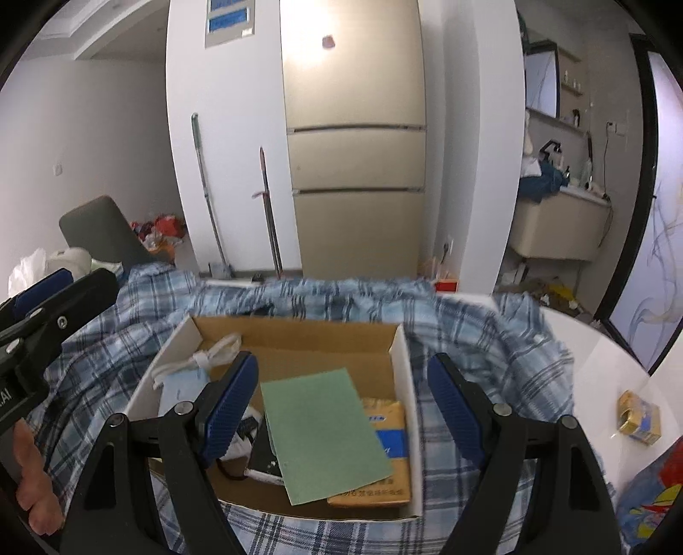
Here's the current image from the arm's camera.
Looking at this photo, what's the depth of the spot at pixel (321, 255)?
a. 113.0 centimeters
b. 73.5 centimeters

a.

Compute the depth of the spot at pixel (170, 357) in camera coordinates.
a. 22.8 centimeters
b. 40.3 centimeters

a.

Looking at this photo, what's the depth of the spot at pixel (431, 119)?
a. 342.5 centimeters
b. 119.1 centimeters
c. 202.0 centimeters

b.

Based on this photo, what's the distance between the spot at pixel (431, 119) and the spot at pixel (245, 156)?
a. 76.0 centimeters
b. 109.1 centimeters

b.

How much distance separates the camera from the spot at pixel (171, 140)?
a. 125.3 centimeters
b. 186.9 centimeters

a.

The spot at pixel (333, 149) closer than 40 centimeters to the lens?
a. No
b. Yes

a.

